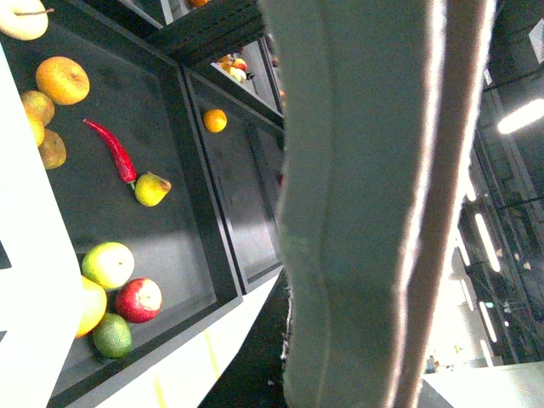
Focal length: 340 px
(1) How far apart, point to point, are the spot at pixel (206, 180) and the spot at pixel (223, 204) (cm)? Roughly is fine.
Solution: It's about 9 cm.
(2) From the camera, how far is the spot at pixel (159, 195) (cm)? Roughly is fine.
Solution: I'd say 74 cm.
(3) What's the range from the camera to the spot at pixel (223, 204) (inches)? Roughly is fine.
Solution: 38 in or so.
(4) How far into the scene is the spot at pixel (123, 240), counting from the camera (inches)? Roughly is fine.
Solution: Depth: 26 in.
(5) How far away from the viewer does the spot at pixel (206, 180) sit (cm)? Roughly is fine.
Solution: Its depth is about 93 cm.
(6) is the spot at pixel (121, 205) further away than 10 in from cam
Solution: Yep.
